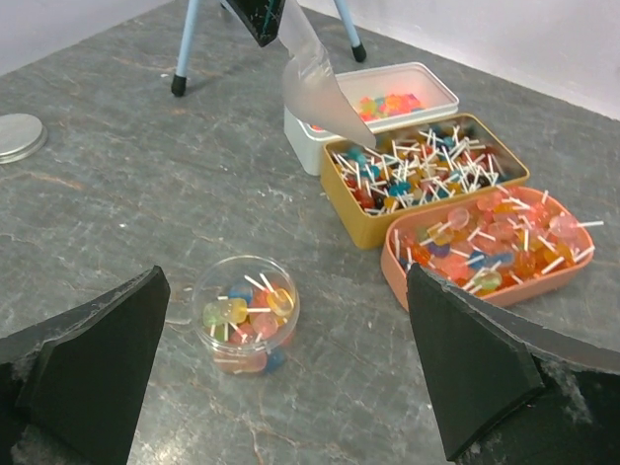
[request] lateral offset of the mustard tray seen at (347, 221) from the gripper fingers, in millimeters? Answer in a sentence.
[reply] The horizontal offset in the image from the tool tip to the mustard tray seen at (347, 221) is 59 millimeters to the right.
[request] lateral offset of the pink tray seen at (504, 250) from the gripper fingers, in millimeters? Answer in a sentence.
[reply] The horizontal offset in the image from the tool tip to the pink tray seen at (504, 250) is 205 millimeters to the right.
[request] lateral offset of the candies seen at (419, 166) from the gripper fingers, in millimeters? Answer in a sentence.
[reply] The horizontal offset in the image from the tool tip to the candies seen at (419, 166) is 143 millimeters to the right.
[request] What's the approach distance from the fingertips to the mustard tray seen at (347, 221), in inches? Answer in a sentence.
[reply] Along the gripper's pointing direction, the mustard tray seen at (347, 221) lies ahead of the fingertips by 7.9 inches.
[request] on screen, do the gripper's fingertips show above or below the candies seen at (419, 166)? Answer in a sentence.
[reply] In the picture, the gripper's fingertips are below the candies seen at (419, 166).
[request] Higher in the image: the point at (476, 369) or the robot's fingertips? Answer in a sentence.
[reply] In the image, the robot's fingertips appear higher than the point at (476, 369).
